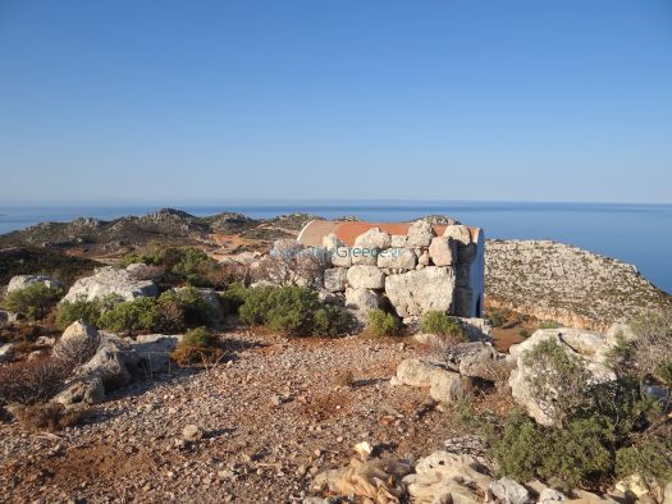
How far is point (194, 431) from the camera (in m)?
6.289
